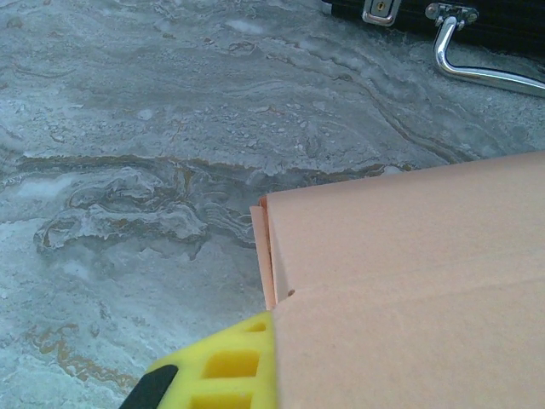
depth to the spot at pixel <248, 43>:
10.6 inches
the spot at pixel <48, 323> depth from viewpoint:
7.1 inches
distance from the spot at pixel <248, 43> to the spot at pixel <37, 299>:
9.1 inches
distance from camera to the spot at pixel <71, 159>:
8.9 inches
camera range to the spot at pixel <518, 20>:
9.1 inches
point-to-point distance the spot at pixel <518, 20>–the spot at pixel <246, 160>:
8.4 inches
the spot at pixel <246, 160> depth from viewpoint:
8.8 inches
